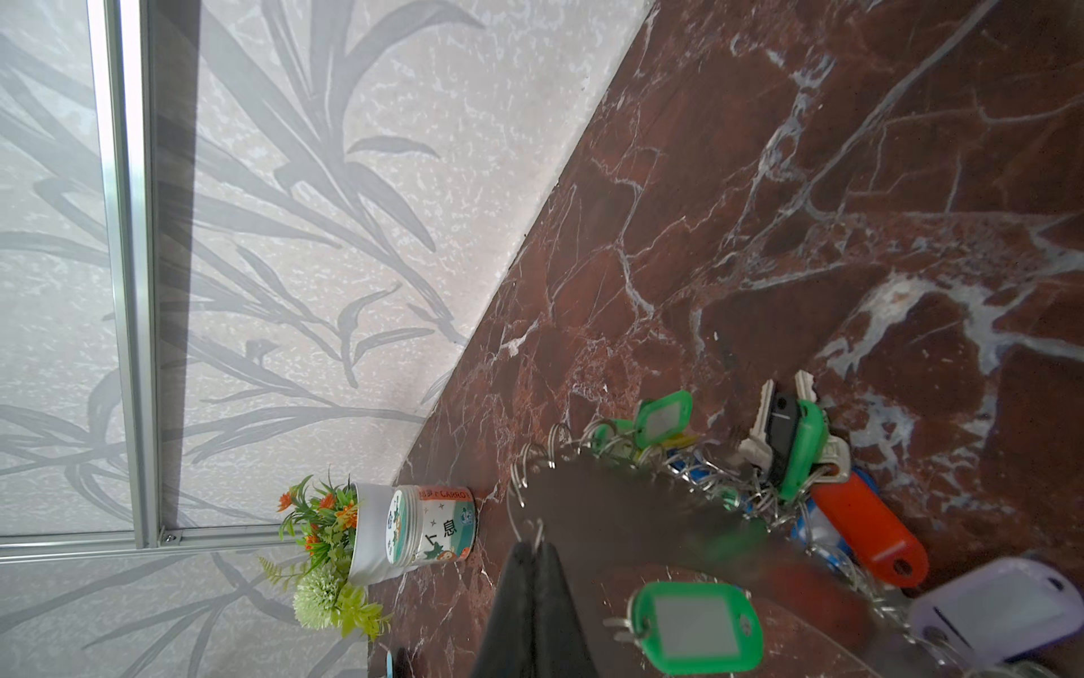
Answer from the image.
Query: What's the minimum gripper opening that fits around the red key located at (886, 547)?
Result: 0.022 m
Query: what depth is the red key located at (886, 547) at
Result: 0.158 m
